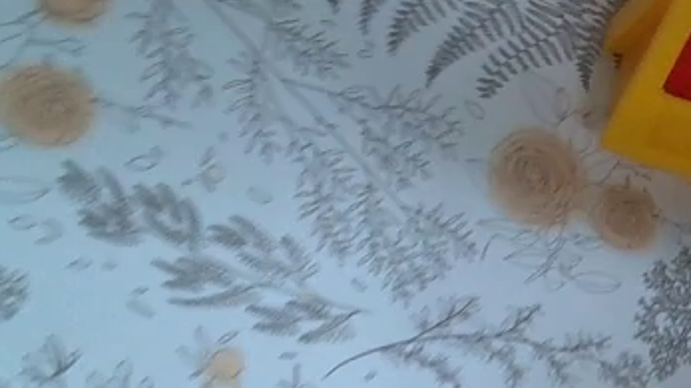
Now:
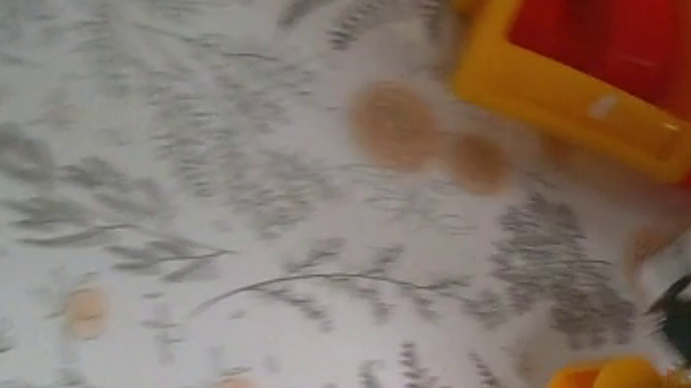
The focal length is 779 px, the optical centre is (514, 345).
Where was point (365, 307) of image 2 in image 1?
[498, 370]
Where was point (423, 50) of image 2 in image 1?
[573, 95]
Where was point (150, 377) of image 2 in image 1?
out of view
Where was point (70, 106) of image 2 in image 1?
[220, 165]
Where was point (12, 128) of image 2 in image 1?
[166, 189]
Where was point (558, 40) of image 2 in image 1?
out of view
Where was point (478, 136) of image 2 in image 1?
[627, 186]
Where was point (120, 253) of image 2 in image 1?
[259, 313]
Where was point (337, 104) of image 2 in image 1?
[480, 156]
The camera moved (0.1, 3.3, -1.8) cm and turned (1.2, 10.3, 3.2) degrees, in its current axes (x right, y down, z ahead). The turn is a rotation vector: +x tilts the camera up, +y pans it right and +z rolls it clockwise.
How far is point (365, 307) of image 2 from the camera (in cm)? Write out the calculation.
Match in image 1: (498, 370)
Lens distortion: small
Without the rotation = (498, 370) rotated by (-1.2, -10.3, -3.2) degrees = (358, 392)
Disparity in y = 392 - 307 = 85 px
Pixels from centre = 392 - 345 = 47 px
Depth = (focal length * move down - pixels from centre * move ahead) / disparity = (779 * 3.3 - 47 * (-1.8)) / 85 = (2570.7 - (-84.6)) / 85 = 2655.3 / 85 = 31.2 cm
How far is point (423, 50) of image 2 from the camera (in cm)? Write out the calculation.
Match in image 1: (573, 95)
Lens distortion: small
Without the rotation = (573, 95) rotated by (-1.2, -10.3, -3.2) degrees = (419, 113)
Disparity in y = 113 - 50 = 63 px
Pixels from centre = 113 - 345 = -232 px
Depth = (focal length * move down - pixels from centre * move ahead) / disparity = (779 * 3.3 - (-232) * (-1.8)) / 63 = (2570.7 - 417.6) / 63 = 2153.1 / 63 = 34.2 cm
